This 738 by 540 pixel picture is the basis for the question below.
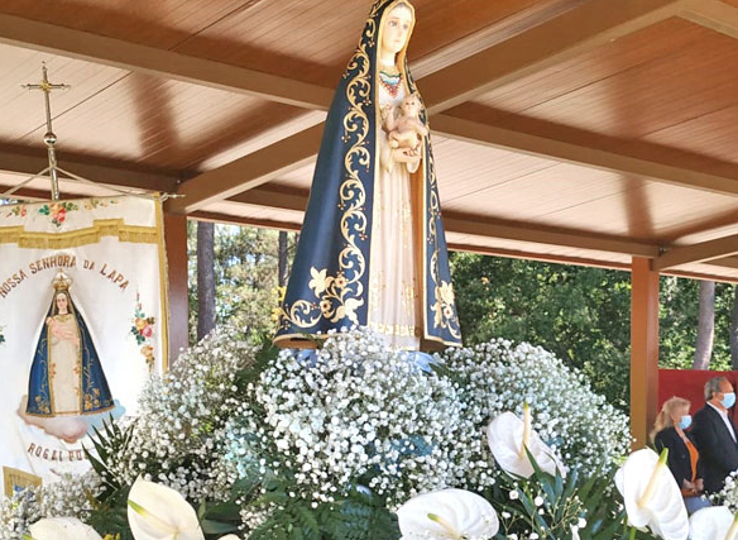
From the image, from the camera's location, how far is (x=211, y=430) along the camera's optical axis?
2024 millimetres

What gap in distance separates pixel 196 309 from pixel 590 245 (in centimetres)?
998

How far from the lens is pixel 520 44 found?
20.0 feet

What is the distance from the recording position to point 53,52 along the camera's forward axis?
567 centimetres

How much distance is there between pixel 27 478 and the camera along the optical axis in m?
5.12

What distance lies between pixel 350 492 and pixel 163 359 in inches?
145

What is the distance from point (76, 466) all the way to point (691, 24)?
3.96m

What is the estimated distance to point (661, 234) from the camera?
11.6 meters

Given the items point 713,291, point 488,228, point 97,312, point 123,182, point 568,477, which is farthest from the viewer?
point 713,291

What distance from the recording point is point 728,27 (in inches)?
219

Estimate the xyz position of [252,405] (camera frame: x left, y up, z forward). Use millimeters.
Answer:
(196, -227, 1881)

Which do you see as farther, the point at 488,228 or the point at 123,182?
the point at 488,228

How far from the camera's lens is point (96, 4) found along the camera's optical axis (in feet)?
18.3

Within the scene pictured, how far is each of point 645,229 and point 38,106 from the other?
6.63 meters

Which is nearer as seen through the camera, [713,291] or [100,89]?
[100,89]

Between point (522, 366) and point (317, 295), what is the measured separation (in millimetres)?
472

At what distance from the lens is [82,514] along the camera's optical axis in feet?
6.92

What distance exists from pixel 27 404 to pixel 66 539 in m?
3.53

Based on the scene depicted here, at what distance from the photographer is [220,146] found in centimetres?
787

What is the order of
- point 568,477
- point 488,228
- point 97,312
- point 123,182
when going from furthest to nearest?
point 488,228
point 123,182
point 97,312
point 568,477

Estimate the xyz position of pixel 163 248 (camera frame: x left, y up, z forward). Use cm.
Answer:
(98, 10, 536)

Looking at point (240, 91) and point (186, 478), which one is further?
point (240, 91)

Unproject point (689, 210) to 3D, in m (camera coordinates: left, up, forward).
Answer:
(-3.07, 0.57, 10.59)
